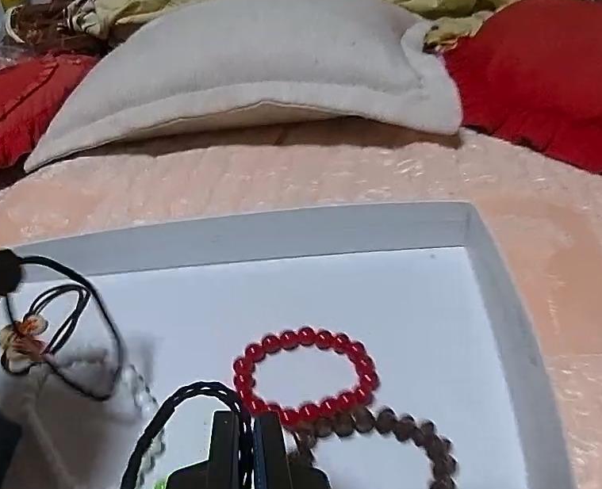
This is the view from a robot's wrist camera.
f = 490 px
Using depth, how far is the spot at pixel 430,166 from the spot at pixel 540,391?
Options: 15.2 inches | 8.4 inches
8.4 inches

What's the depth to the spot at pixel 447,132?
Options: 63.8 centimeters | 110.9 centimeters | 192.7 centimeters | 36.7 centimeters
36.7 centimeters

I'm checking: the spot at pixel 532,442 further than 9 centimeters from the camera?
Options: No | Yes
Yes

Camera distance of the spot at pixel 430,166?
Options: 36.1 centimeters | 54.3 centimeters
36.1 centimeters

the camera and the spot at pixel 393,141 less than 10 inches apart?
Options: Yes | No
No

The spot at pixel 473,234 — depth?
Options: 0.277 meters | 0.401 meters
0.277 meters

